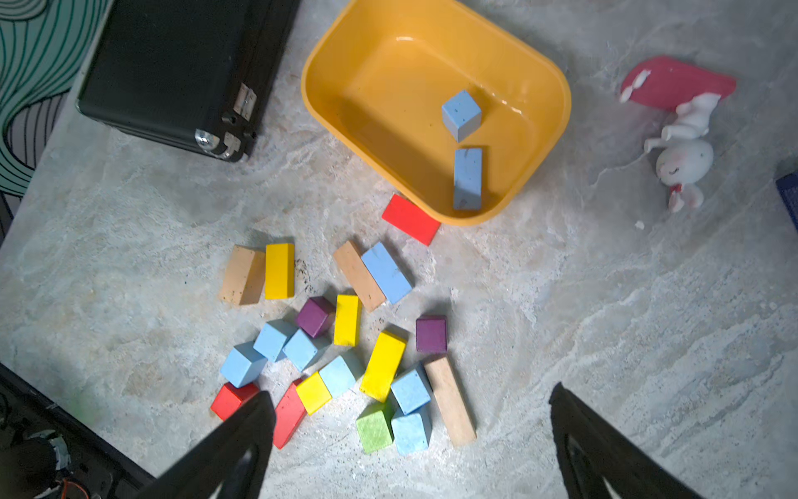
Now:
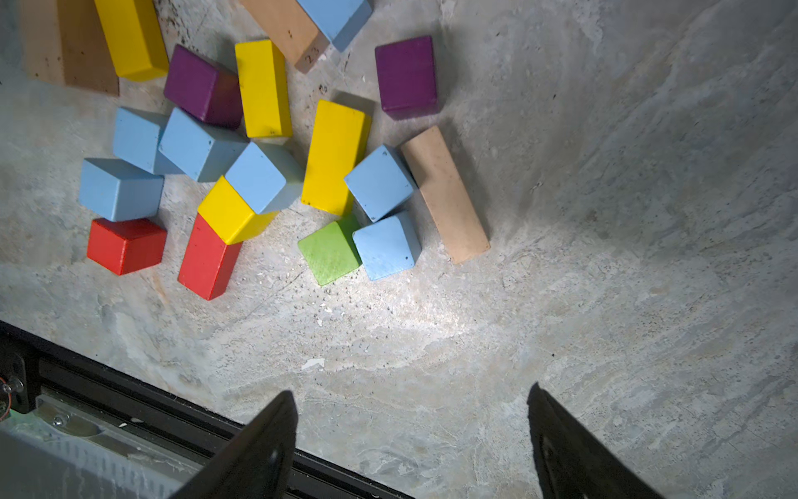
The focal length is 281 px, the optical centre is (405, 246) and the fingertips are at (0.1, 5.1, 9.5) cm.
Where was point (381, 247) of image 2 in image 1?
[408, 431]
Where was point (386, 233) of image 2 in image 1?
[412, 423]
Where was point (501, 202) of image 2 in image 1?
[484, 405]
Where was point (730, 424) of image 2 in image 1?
out of view
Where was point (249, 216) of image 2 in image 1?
[328, 399]
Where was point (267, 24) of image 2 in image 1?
[356, 287]
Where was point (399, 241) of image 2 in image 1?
[419, 429]
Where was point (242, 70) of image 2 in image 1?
[339, 308]
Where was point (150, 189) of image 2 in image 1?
[261, 364]
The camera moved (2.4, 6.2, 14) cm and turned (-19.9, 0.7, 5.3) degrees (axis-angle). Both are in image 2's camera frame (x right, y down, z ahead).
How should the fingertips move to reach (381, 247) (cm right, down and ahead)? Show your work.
Same point in image 1: (408, 431)
Lens distortion: small, but non-square pixels can throw off triangulation
Depth ≈ 16.3 cm
Right of the camera = (x − centre x) × depth / focal length = (381 − 405) × 16.3 / 281 = -1.4 cm
Down from the camera = (y − centre y) × depth / focal length = (247 − 246) × 16.3 / 281 = 0.1 cm
From the fingertips = (right, down, depth) − fingertips = (-1.4, 0.1, 16.3) − (0.1, 5.1, 9.5) = (-1.5, -5.0, 6.8) cm
If I closed now, would that point be between the fingertips? no
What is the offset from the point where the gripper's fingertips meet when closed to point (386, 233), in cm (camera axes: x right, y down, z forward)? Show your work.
Same point in image 1: (412, 423)
Lens distortion: small, but non-square pixels can throw off triangulation
Depth ≈ 16.1 cm
Right of the camera = (x − centre x) × depth / focal length = (386 − 405) × 16.1 / 281 = -1.1 cm
Down from the camera = (y − centre y) × depth / focal length = (233 − 246) × 16.1 / 281 = -0.7 cm
From the fingertips = (right, down, depth) − fingertips = (-1.1, -0.7, 16.1) − (0.1, 5.1, 9.5) = (-1.2, -5.8, 6.6) cm
If I closed now, would that point be between the fingertips? no
